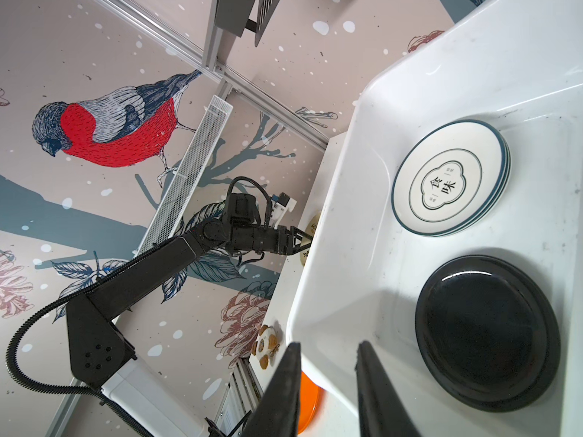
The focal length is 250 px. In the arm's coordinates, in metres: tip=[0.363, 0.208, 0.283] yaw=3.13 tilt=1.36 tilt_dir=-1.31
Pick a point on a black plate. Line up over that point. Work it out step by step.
Black plate: pixel (486, 323)
Spot straight below the gripper: (485, 393)
Offset right in the picture: about -0.027 m
Offset up in the picture: about 0.077 m
Picture right, in the arm's axes = (cos(yaw), sin(yaw)) = (cos(3.13), sin(3.13)) = (-1.000, 0.012)
Picture up, in the arm's axes = (-sin(yaw), cos(yaw)) = (-0.012, -1.000)
Move = offset right * picture right + offset up * picture up = -0.027 * (-1.000, 0.012) + 0.077 * (-0.012, -1.000) = (0.026, -0.077) m
Goal = tip + move = (0.363, 0.208) + (0.026, -0.077) = (0.389, 0.131) m
Distance to move = sqrt(0.026^2 + (-0.077)^2) = 0.081 m
Already lined up (within 0.02 m)? 0.081 >= 0.02, so no
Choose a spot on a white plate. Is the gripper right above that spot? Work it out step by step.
White plate: pixel (452, 174)
Spot straight below the gripper: (485, 393)
Offset right in the picture: about 0.014 m (measured parallel to the ground, though from here the point appears left of the landing spot)
Offset up in the picture: about 0.270 m
Picture right, in the arm's axes = (cos(yaw), sin(yaw)) = (cos(3.13), sin(3.13)) = (-1.000, 0.012)
Picture up, in the arm's axes = (-sin(yaw), cos(yaw)) = (-0.012, -1.000)
Move = offset right * picture right + offset up * picture up = 0.014 * (-1.000, 0.012) + 0.270 * (-0.012, -1.000) = (-0.017, -0.270) m
Goal = tip + move = (0.363, 0.208) + (-0.017, -0.270) = (0.346, -0.062) m
Distance to move = sqrt((-0.017)^2 + (-0.270)^2) = 0.271 m
Lined up (within 0.02 m)? 0.271 >= 0.02, so no
